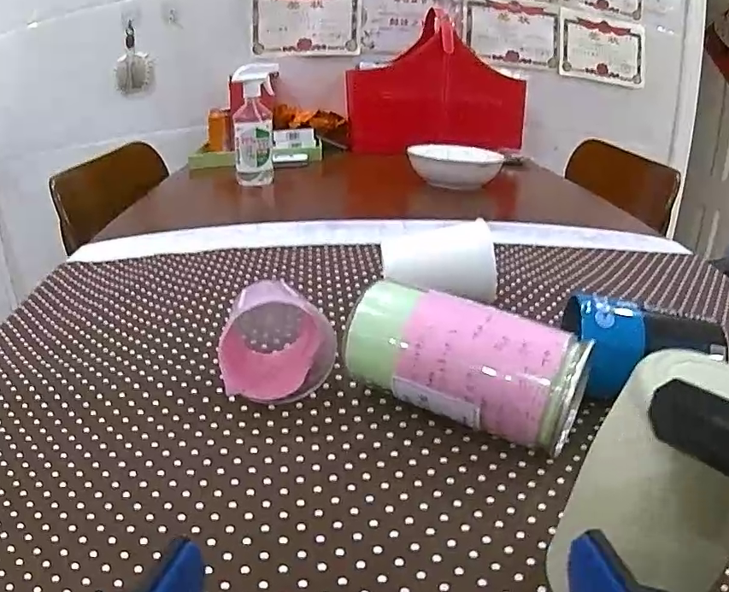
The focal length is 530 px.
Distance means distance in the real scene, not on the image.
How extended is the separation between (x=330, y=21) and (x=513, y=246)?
979mm

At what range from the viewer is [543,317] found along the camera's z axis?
43.7 cm

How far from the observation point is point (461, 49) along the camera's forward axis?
1.121m

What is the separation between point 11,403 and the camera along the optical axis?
315 mm

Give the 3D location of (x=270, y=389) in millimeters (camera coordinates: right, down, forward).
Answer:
(-58, 57, 316)

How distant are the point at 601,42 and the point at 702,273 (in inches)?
42.13

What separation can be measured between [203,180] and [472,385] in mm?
837

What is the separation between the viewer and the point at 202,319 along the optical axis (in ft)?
1.408

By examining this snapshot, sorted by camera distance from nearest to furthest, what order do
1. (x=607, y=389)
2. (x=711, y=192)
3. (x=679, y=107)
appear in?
(x=607, y=389)
(x=679, y=107)
(x=711, y=192)

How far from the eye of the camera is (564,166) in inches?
57.72

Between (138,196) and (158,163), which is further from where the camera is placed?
(158,163)

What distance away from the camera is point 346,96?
1224 millimetres

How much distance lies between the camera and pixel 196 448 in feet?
0.921

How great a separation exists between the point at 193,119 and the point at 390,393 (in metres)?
1.239

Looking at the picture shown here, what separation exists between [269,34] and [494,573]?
137.3 centimetres

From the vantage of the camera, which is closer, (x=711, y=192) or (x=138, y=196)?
(x=138, y=196)

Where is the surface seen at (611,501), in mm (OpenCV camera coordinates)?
(86, 68, 158)

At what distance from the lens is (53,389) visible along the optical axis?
0.331 metres

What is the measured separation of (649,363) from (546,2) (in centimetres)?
145.4

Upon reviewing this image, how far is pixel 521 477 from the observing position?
261 millimetres

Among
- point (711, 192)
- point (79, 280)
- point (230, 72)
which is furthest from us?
point (711, 192)

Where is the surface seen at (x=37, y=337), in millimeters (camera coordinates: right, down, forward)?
(-291, 23, 404)

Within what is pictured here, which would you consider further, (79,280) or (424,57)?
(424,57)
